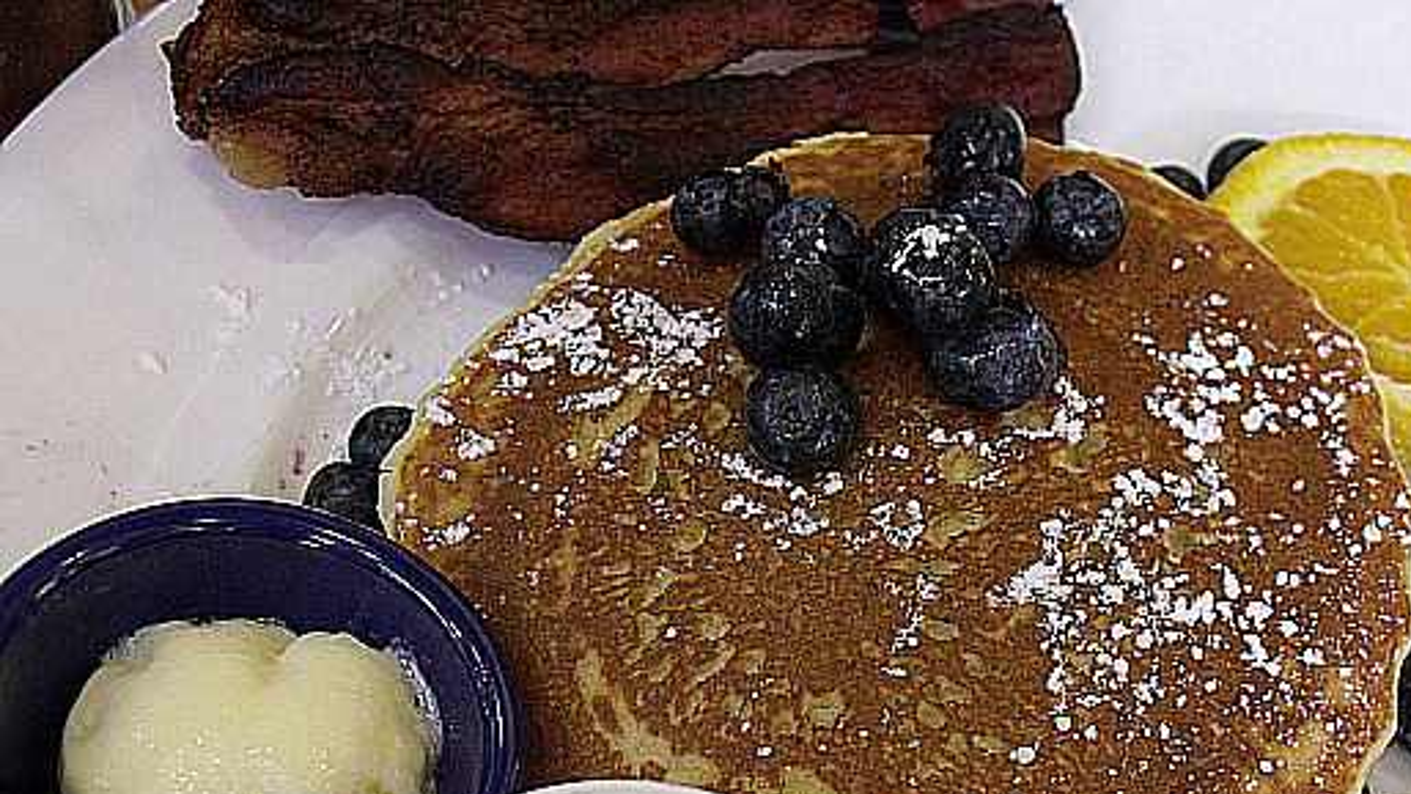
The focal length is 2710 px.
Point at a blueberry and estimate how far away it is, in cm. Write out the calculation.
Position in the image: (794, 314)
Edge pixels: (728, 311), (863, 320)
Span in the image = sqrt((863 - 728)^2 + (320 - 311)^2) = 135 px
Real span ≈ 1.8 cm
Depth = focal length * real span / span in the image = 2710 * 1.8 / 135 = 36.1 cm
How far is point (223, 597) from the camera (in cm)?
34.3
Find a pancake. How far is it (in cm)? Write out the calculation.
Position in the image: (959, 589)
Edge pixels: (415, 432), (1387, 721)
Span in the image = sqrt((1387 - 415)^2 + (721 - 432)^2) = 1014 px
Real span ≈ 13.4 cm
Depth = focal length * real span / span in the image = 2710 * 13.4 / 1014 = 35.8 cm
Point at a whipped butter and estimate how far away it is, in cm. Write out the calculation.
Position in the image: (248, 776)
Edge pixels: (61, 781), (429, 773)
Span in the image = sqrt((429 - 61)^2 + (781 - 773)^2) = 368 px
Real span ≈ 4.4 cm
Depth = focal length * real span / span in the image = 2710 * 4.4 / 368 = 32.4 cm
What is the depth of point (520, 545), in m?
0.360
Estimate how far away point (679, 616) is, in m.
0.354
